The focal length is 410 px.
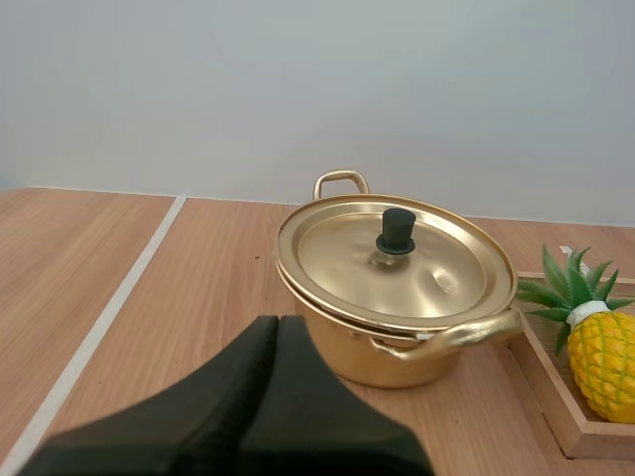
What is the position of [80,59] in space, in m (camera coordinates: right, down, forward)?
(-0.239, -0.180, 0.406)

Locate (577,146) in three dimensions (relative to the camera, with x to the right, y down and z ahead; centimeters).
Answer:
(29.8, -10.5, 45.3)

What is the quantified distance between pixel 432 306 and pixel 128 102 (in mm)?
379

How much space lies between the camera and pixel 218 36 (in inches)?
15.52

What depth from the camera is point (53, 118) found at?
44.0 cm

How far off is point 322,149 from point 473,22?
0.647 feet

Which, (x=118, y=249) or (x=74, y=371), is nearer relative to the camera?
(x=74, y=371)

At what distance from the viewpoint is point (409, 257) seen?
275mm

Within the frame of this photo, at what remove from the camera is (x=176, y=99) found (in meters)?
0.429

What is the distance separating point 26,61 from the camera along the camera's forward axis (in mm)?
407

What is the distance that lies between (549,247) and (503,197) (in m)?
0.080

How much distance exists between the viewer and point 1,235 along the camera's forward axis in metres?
0.393

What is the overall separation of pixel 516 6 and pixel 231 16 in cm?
27.2

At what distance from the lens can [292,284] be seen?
0.252m

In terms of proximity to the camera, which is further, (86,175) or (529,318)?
(86,175)

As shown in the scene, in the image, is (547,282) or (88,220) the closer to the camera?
(547,282)

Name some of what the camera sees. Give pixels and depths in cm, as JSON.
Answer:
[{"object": "pot", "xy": [385, 352], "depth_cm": 23.0}]

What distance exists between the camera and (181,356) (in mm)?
287
